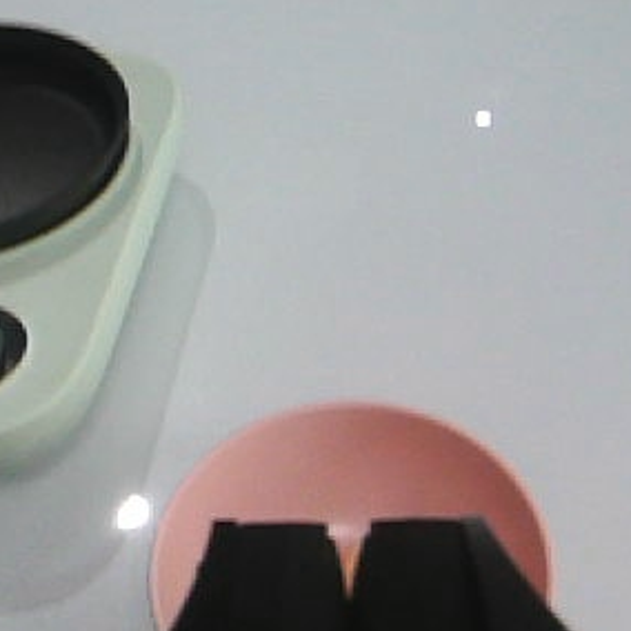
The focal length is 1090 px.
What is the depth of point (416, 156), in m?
0.61
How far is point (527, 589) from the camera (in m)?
0.10
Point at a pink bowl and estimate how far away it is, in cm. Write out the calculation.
Location: (347, 467)
Endpoints: (158, 528), (525, 491)
Size in pixels = sqrt((525 - 158)^2 + (528 - 491)^2) = 369 px
Actual size: about 13.1 cm
Distance from the camera = focal length * actual size / size in pixels = 1090 * 13.1 / 369 = 38.7 cm
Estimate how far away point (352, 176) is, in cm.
59.7
